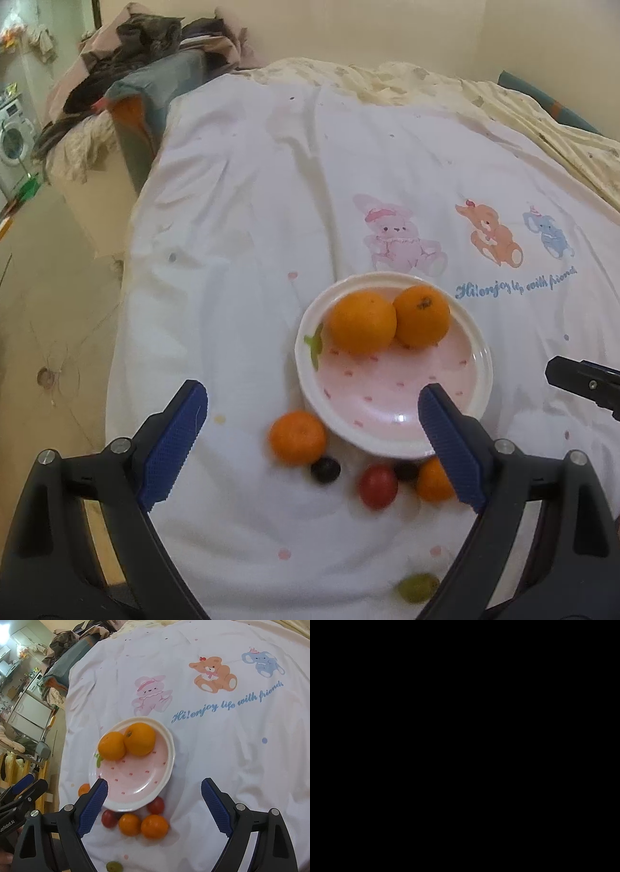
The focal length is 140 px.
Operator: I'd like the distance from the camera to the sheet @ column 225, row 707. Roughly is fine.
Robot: around 226 mm
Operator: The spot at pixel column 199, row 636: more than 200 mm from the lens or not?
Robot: yes
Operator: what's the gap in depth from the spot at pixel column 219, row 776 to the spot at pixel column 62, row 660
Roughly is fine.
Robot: around 216 mm
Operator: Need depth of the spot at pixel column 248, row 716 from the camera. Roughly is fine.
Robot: around 200 mm
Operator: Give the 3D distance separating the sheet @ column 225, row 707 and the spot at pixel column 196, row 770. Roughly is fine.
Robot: around 134 mm
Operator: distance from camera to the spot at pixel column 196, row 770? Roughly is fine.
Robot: around 205 mm
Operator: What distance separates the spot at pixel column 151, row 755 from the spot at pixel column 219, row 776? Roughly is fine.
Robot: around 133 mm
